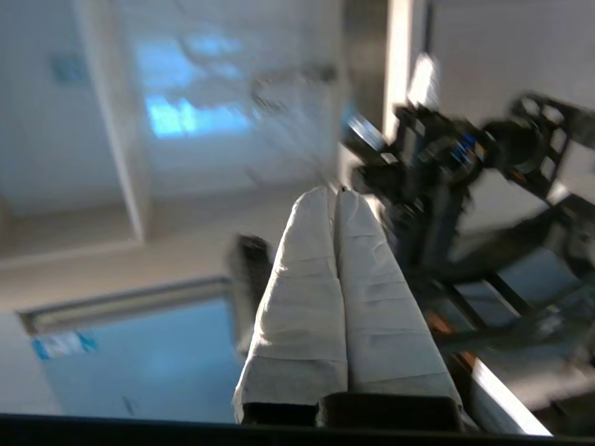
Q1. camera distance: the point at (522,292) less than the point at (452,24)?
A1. yep

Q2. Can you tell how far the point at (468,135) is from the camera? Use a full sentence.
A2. The distance between the camera and the point at (468,135) comes out to 0.581 metres.

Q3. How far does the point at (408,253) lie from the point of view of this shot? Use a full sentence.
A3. The camera is separated from the point at (408,253) by 0.669 metres.

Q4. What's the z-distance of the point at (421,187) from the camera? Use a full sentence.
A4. From the viewpoint of this photo, the point at (421,187) is 0.612 metres away.

